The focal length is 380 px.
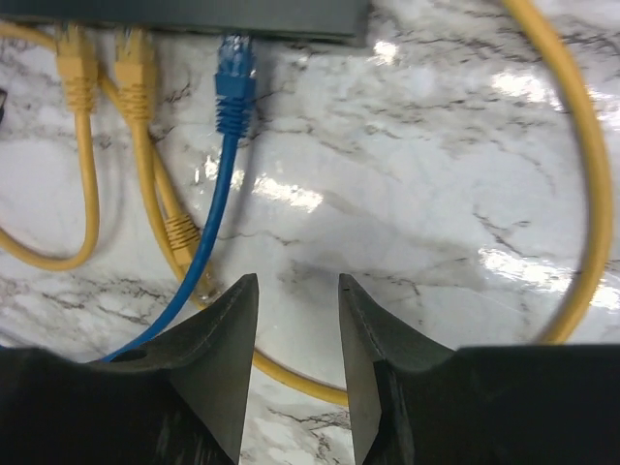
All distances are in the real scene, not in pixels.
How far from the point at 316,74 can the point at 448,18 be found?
0.049 meters

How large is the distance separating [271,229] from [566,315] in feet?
0.401

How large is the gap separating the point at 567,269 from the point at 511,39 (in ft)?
0.278

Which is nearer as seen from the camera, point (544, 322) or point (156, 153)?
point (544, 322)

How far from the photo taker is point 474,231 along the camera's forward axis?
0.146 meters

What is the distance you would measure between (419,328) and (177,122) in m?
0.138

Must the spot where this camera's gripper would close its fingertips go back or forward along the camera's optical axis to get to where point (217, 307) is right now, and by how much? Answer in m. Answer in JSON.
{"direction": "back", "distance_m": 0.041}

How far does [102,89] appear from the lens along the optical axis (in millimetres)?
169

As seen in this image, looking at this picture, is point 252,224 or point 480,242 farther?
point 252,224

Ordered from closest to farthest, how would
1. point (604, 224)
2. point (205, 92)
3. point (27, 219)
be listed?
point (604, 224), point (205, 92), point (27, 219)

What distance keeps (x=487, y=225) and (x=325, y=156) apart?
2.68 inches

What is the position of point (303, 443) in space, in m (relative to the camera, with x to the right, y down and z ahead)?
(-0.005, 0.113, 0.204)

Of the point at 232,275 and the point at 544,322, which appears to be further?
the point at 232,275

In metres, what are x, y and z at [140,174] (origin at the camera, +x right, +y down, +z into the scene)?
(-0.075, -0.026, 0.164)

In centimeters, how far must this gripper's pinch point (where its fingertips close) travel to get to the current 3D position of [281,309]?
3.7

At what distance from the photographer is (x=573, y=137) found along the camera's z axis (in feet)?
0.417

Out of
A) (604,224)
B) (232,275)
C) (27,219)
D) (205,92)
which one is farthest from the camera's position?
(27,219)

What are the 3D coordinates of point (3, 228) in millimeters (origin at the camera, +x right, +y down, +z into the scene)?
(-177, -4, 216)

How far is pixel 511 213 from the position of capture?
0.460 feet

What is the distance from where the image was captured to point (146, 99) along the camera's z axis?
0.499 ft

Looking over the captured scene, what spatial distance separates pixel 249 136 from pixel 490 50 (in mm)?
94

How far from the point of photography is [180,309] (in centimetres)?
18.0

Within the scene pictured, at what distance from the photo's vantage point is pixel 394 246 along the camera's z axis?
6.15 inches

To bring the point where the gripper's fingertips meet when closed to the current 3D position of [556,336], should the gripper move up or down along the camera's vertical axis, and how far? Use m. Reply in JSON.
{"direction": "down", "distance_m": 0.020}

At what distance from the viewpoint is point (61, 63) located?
151mm

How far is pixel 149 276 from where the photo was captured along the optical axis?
0.197m

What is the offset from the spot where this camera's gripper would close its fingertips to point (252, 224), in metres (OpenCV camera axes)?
(-0.021, -0.024, 0.022)
